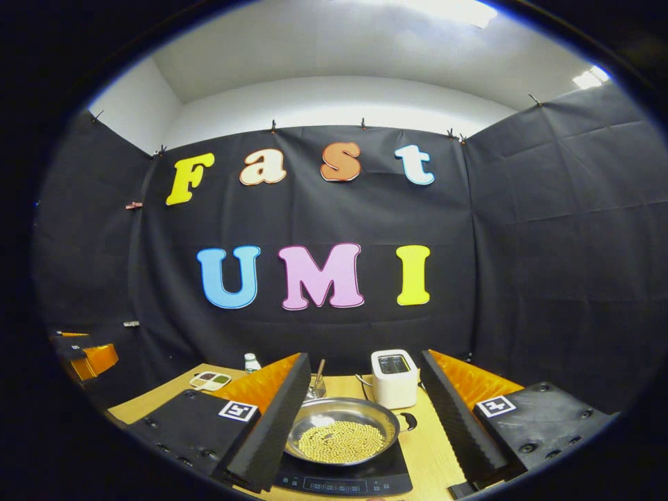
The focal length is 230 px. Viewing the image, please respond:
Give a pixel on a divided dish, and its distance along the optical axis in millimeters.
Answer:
[209, 380], 680 millimeters

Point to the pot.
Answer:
(342, 431)

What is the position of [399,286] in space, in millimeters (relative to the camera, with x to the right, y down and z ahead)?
(297, 187, 980)

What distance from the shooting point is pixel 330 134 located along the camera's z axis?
106.6 cm

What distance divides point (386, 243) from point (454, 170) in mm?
684

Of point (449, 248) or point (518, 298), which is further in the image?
point (449, 248)

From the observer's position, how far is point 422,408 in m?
0.48

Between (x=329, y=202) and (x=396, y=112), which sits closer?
(x=329, y=202)

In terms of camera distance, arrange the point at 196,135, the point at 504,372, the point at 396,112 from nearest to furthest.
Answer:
the point at 504,372
the point at 196,135
the point at 396,112

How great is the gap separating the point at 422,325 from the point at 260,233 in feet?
2.99

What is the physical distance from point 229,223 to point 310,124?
76.8cm

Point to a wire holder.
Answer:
(316, 387)

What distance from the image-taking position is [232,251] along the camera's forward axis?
0.96 meters

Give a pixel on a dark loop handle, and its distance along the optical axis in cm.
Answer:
(410, 420), 41.4 cm

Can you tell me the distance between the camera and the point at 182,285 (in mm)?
927

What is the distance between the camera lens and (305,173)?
101.8 centimetres

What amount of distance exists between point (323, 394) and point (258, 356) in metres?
0.44

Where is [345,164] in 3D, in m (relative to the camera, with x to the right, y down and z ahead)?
(0.047, -0.487, 1.039)

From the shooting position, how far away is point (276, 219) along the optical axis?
98.7 cm

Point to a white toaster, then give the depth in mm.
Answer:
[394,378], 509 mm

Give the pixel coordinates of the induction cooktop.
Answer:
(344, 477)

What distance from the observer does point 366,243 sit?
3.266 ft

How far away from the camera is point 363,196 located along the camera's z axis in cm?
102.5
